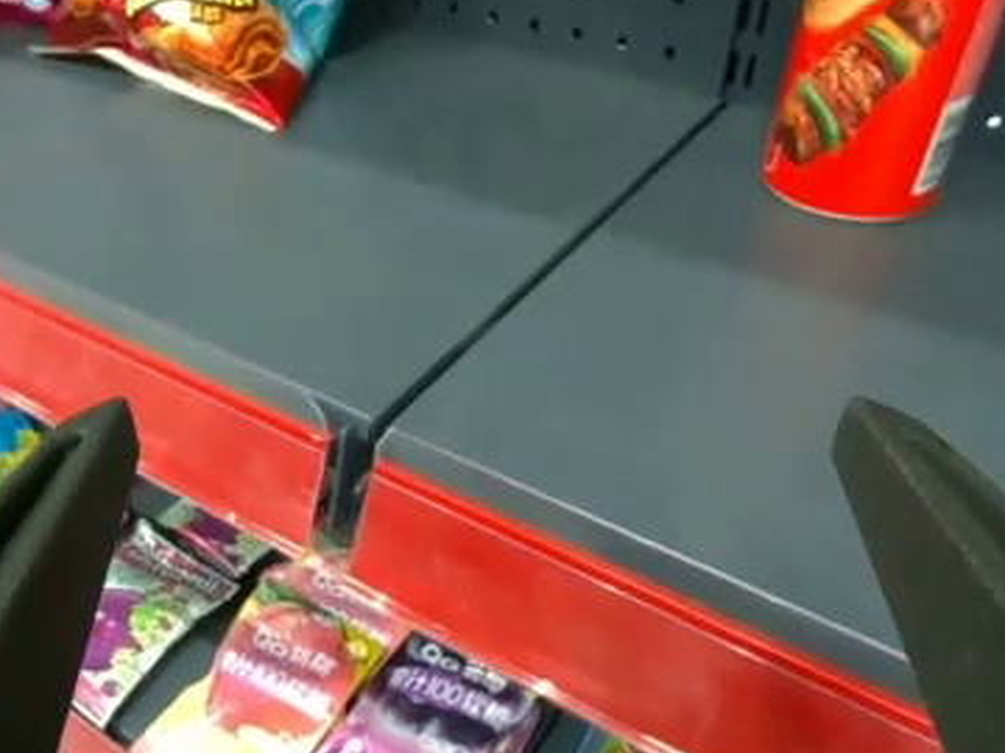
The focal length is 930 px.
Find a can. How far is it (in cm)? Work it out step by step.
Pixel: (900, 26)
Opposite edges: (792, 55), (970, 100)
Size in pixels = √((970 − 792)² + (100 − 55)²) = 184 px
Physical size ≈ 6.2 cm
Distance = focal length × physical size / size in pixels = 930 × 6.2 / 184 = 31.3 cm
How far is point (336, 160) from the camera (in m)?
0.393
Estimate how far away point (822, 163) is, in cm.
34.4
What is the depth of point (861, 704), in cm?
20.3
